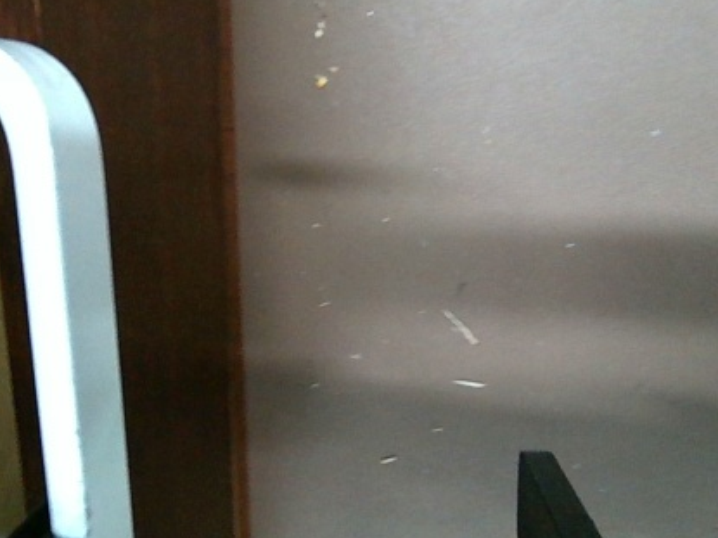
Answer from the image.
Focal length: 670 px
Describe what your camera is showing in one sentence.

A plain grey-brown surface scattered with small pale flakes and slivers fills most of the view, with a dark reddish-brown panel and a curved, light-coloured bar on the left and a dark pointed piece at the bottom.

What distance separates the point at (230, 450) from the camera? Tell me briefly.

27.8 centimetres, roughly.

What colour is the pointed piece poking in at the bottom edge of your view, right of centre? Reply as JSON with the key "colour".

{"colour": "black"}

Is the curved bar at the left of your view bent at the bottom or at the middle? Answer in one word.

Top

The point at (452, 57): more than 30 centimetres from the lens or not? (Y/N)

N.

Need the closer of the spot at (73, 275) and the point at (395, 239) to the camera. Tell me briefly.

Looks like the spot at (73, 275).

